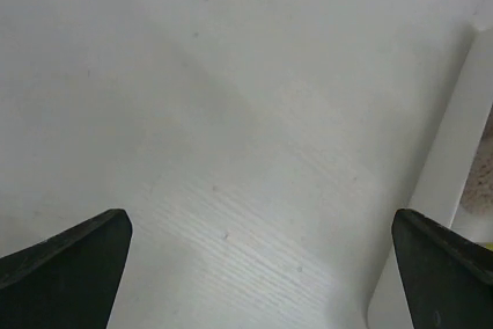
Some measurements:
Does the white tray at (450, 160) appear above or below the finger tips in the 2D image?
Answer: Above
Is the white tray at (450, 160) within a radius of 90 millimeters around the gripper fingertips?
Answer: No
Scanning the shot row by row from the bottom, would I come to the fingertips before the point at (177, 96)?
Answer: Yes
